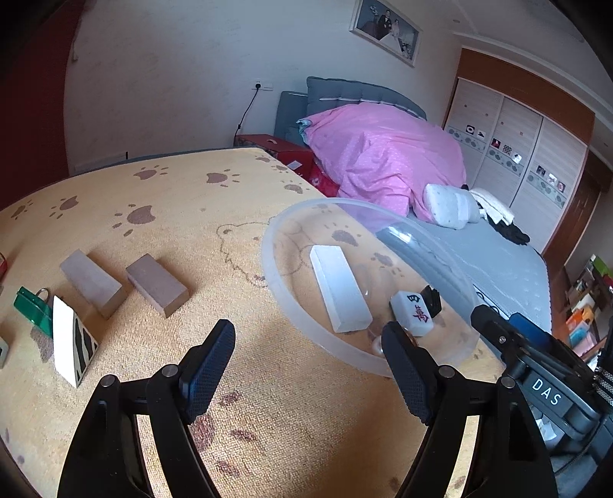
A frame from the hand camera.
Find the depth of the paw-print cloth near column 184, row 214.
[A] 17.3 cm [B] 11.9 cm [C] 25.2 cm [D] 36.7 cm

C

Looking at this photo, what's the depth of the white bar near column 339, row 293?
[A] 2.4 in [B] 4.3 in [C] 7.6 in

C

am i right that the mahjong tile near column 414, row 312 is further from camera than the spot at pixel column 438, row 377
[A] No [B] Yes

B

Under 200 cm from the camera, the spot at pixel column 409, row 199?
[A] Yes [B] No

A

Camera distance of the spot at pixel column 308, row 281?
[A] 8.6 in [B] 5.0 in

A

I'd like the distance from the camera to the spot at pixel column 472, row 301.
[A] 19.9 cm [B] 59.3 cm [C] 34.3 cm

A

